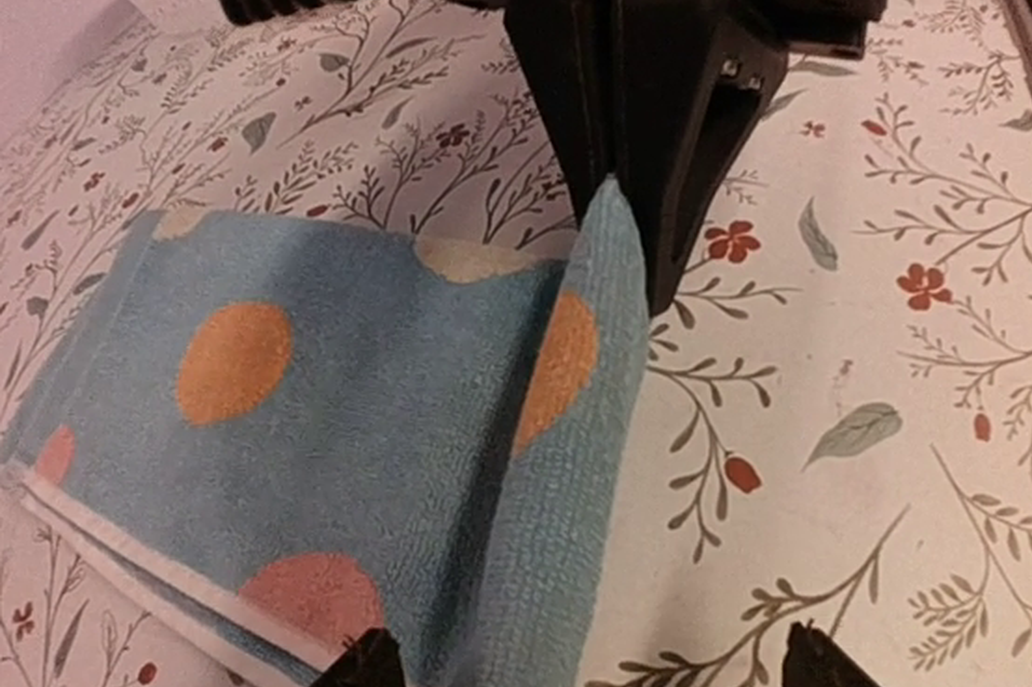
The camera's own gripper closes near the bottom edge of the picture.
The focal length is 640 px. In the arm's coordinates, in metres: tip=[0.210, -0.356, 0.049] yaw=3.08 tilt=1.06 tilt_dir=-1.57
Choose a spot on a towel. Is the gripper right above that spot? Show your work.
Towel: at (308, 432)
Going straight down, the gripper lands at: (613, 681)
Gap right in the picture ≈ -0.081 m
Gap up in the picture ≈ 0.060 m
Picture right, in the arm's axes = (cos(yaw), sin(yaw)) = (cos(3.08), sin(3.08)) = (-0.998, 0.062)
Picture up, in the arm's axes = (-sin(yaw), cos(yaw)) = (-0.062, -0.998)
Move = gap right × picture right + gap up × picture up = -0.081 × (-0.998, 0.062) + 0.060 × (-0.062, -0.998) = (0.077, -0.065) m
New position = tip + move = (0.210, -0.356) + (0.077, -0.065) = (0.287, -0.421) m
Length of the move = √(0.077² + (-0.065)²) = 0.101 m
Lined up (within 0.02 m)? 0.101 ≥ 0.02, so no
